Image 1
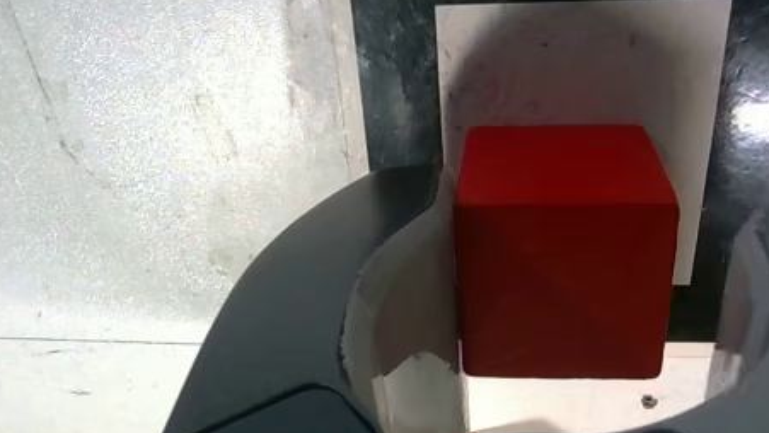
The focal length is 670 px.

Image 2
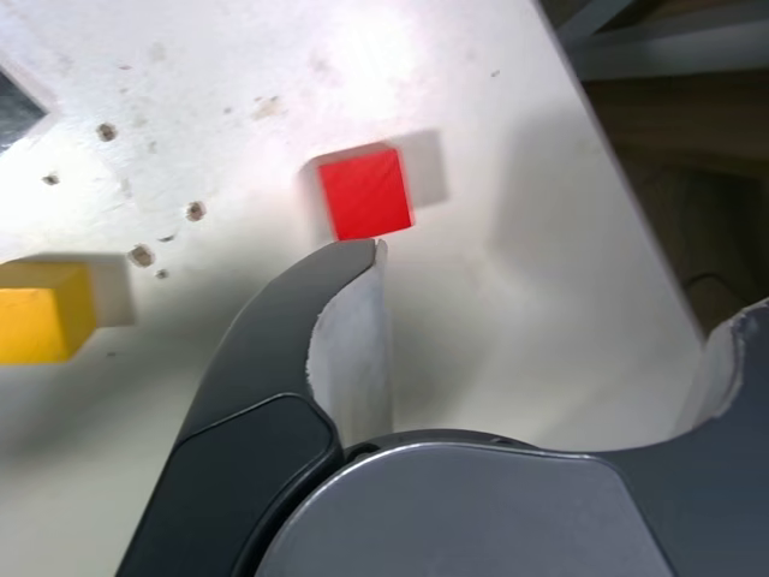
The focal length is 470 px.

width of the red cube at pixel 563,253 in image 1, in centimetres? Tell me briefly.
About 4 centimetres.
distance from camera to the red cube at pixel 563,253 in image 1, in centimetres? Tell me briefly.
Estimated at 11 centimetres.
